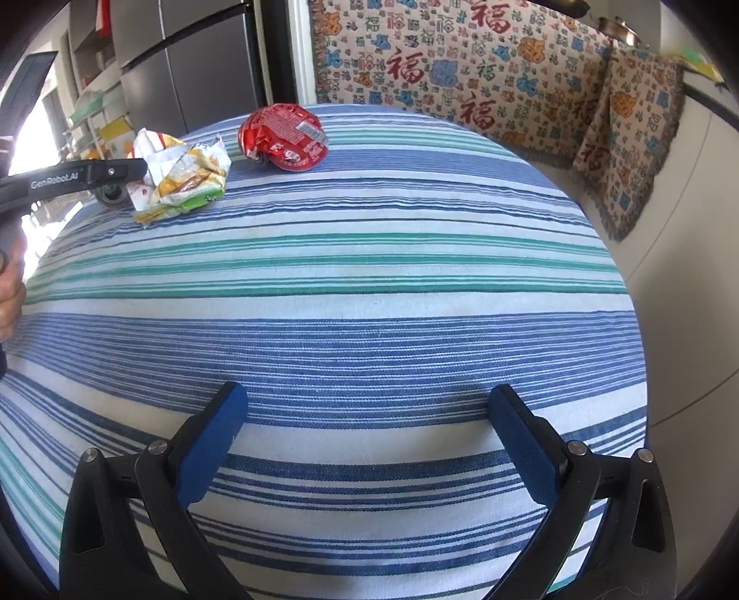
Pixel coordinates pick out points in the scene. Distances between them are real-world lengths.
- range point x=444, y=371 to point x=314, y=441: 6.3 centimeters
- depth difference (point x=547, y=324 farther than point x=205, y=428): 5.7 centimeters
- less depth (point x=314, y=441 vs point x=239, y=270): Point x=314, y=441
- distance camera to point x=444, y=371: 11.9 centimeters
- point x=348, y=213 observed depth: 18.4 centimeters
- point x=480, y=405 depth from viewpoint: 10.9 centimeters
